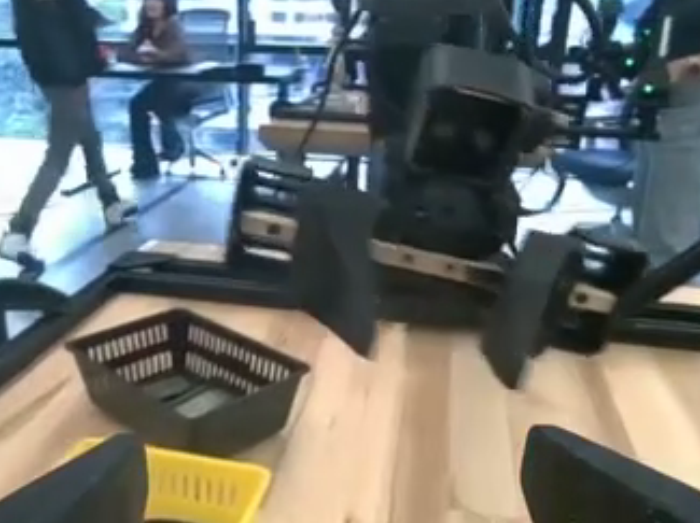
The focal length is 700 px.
Checking alignment with the yellow tray @ (205, 493): does the arm go left or right?
The yellow tray @ (205, 493) is positioned to the gripper's left.

How much reach is still needed along the approach axis to get level with the yellow tray @ (205, 493)? Answer in centimetres.
The forward offset of the yellow tray @ (205, 493) from the gripper's fingertips along the gripper's pointing direction is 23.8 cm.

From the end effector's own viewpoint, up or down to point at the yellow tray @ (205, 493)?
Seen from the hand camera, aiming at the yellow tray @ (205, 493) calls for a shift down.

